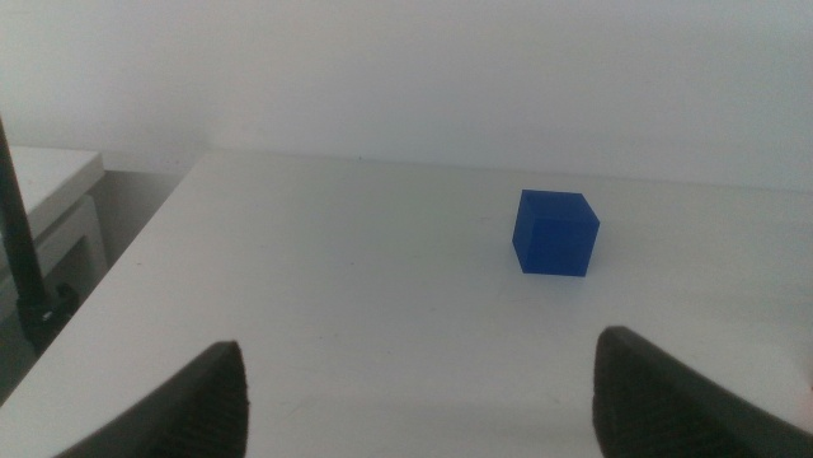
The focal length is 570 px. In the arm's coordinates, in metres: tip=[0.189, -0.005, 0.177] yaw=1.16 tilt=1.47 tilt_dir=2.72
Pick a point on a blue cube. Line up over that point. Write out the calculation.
Blue cube: pixel (557, 222)
Going straight down, the gripper lands: below the image
Gap right in the image ≈ 0.122 m
Gap up in the image ≈ 0.296 m
Image right, in the arm's axes = (cos(yaw), sin(yaw)) = (cos(1.16), sin(1.16)) = (0.399, 0.917)
Image up, in the arm's axes = (-sin(yaw), cos(yaw)) = (-0.917, 0.399)
Move = gap right * image right + gap up * image up = 0.122 * (0.399, 0.917) + 0.296 * (-0.917, 0.399) = (-0.223, 0.230) m
Target = tip + move = (0.189, -0.005) + (-0.223, 0.230) = (-0.034, 0.225) m
Distance to move = sqrt((-0.223)^2 + 0.230^2) = 0.320 m
Lined up to begin with (within 0.02 m)? 0.320 >= 0.02, so no
